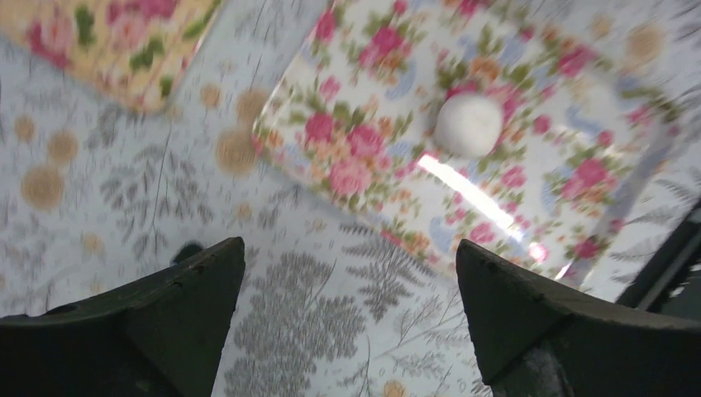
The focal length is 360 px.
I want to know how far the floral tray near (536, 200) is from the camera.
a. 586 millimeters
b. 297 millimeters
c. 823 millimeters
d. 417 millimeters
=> b
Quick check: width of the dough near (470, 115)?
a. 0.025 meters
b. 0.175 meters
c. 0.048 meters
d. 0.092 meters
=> c
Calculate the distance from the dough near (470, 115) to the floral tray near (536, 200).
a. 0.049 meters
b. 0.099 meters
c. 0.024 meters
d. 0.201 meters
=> b
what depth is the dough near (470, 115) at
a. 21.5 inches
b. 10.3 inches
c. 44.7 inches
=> b
